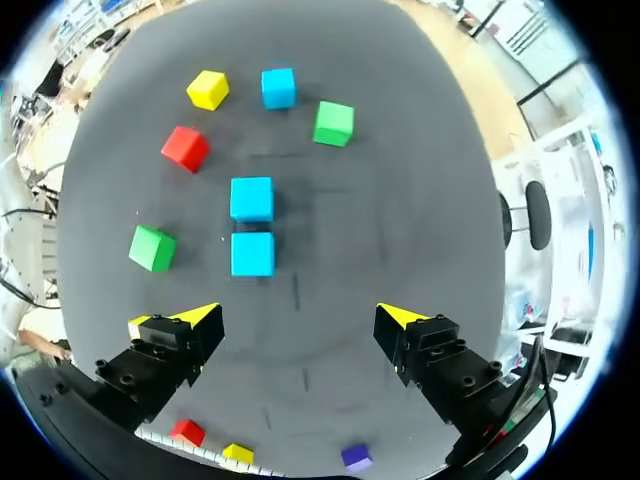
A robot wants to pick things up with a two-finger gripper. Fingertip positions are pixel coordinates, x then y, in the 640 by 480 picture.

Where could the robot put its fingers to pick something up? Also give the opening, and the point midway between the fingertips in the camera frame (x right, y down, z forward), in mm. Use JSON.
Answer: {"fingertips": [[225, 205], [286, 203]], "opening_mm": 52, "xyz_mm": [-42, -24, 170]}

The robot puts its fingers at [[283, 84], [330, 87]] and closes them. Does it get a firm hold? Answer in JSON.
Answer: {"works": false, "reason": "finger_hits_object"}

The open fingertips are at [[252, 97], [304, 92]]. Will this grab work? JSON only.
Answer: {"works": true}

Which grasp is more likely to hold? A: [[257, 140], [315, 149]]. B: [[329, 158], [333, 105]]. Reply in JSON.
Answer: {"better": "B", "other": "slips"}

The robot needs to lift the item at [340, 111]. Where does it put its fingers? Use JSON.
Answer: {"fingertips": [[303, 123], [358, 135]]}

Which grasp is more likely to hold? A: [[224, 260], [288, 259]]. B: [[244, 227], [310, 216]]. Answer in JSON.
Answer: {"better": "A", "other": "finger_hits_object"}

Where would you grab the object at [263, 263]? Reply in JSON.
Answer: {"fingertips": [[226, 253], [287, 253]]}

